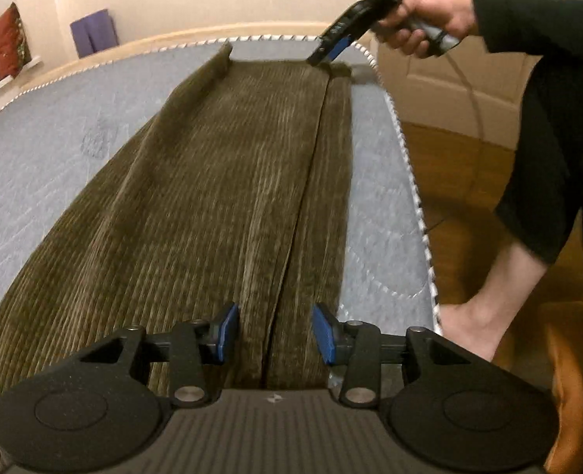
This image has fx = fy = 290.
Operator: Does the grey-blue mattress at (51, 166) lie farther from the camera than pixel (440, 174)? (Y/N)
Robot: N
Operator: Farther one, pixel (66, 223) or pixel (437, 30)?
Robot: That's pixel (437, 30).
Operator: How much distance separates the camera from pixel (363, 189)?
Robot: I'd say 0.241 m.
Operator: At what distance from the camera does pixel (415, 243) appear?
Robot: 0.202 m.
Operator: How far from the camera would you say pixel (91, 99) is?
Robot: Close to 0.476 m.
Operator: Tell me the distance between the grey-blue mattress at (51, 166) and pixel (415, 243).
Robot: ~0.470 m
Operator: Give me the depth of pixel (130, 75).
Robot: I'd estimate 0.554 m.
